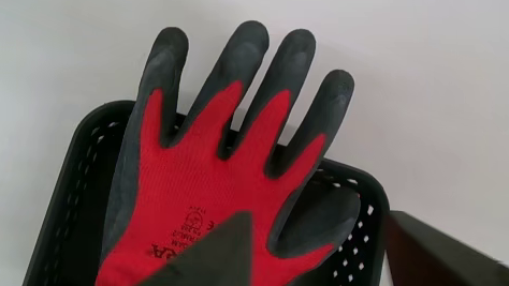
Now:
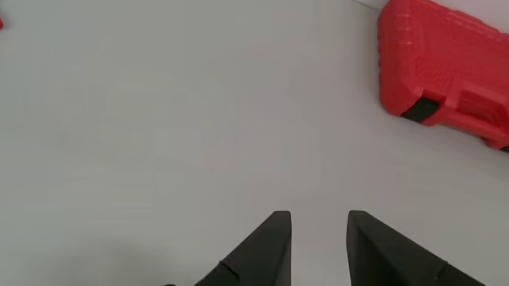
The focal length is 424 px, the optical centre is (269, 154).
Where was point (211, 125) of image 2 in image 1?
out of view
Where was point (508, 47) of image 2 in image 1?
out of view
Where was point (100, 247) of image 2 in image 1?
out of view
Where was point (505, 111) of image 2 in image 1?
out of view
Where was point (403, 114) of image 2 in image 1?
out of view
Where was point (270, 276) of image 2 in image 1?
on the gripper
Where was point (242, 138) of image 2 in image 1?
out of view
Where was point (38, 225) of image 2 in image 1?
out of view
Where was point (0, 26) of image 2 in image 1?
out of view
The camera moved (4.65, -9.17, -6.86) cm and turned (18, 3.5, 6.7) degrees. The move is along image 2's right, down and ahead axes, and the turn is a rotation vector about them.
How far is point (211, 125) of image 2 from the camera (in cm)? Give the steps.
Match in image 1: out of view, so can't triangulate
Depth ≈ 47.8 cm
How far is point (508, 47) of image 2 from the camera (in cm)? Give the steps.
Match in image 1: out of view, so can't triangulate
Depth ≈ 62.6 cm
